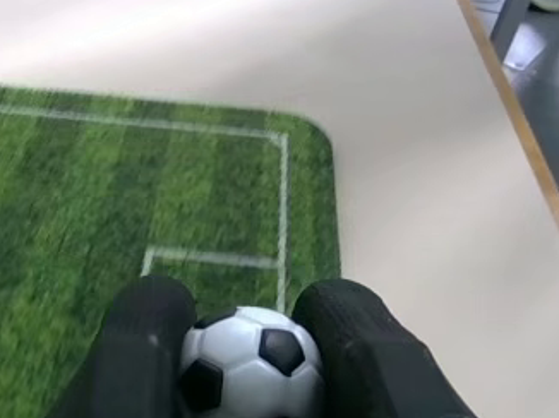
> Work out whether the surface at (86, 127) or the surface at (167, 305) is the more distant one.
The surface at (86, 127) is the more distant one.
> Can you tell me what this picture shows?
Two dark gripper fingers hold a small black-and-white soccer ball over a green mat printed like a soccer field, on a pale tabletop.
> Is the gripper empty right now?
No, it has something between its fingers.
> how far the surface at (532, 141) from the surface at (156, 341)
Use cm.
I'd say 15.7cm.
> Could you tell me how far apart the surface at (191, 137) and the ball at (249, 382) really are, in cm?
Around 12.0cm, point to point.
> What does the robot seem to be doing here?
Picking up or placing a toy soccer ball
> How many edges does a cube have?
Twelve edges
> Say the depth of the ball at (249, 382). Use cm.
Somewhere near 8.1cm.
